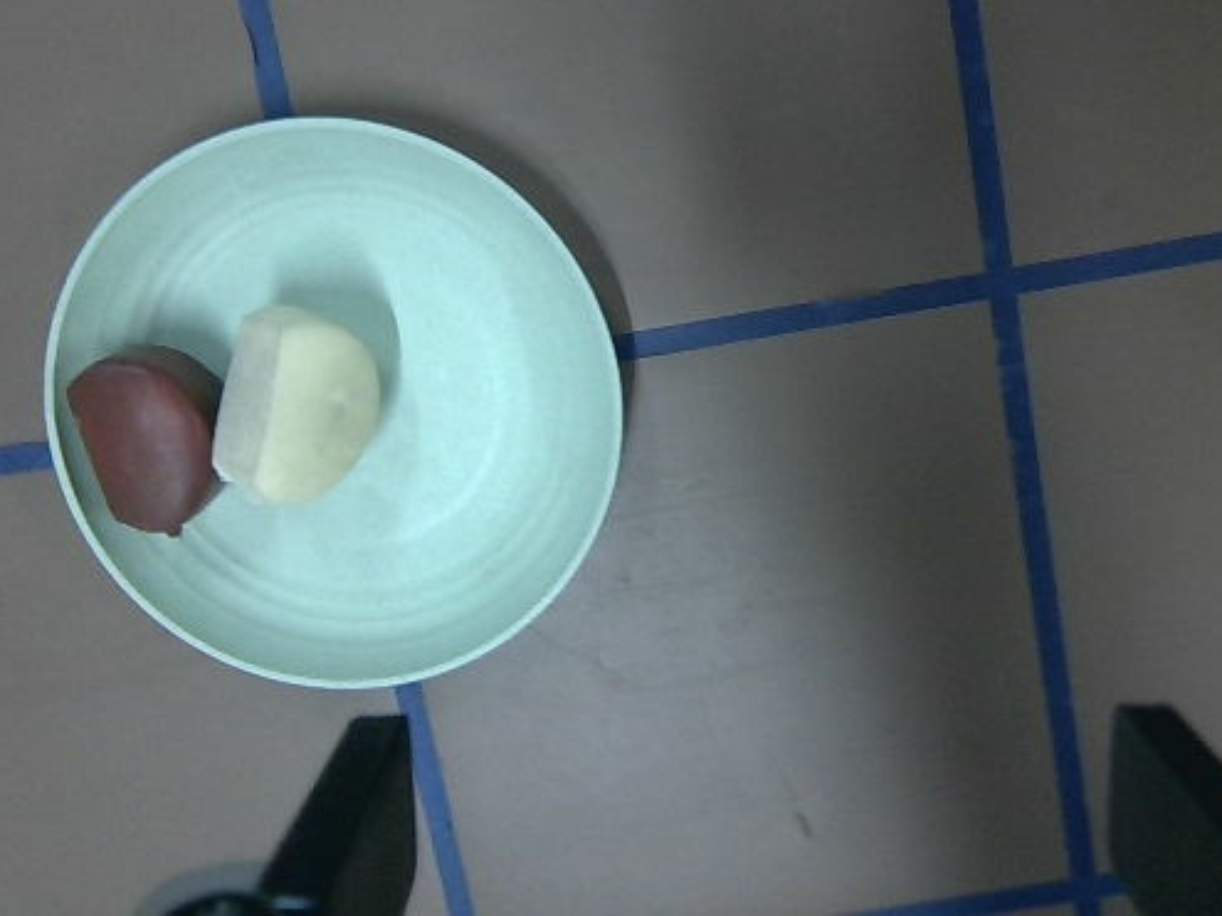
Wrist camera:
To pick up the pale green plate near (x=465, y=519), how wide is it across? -> I'd put it at 201 mm.
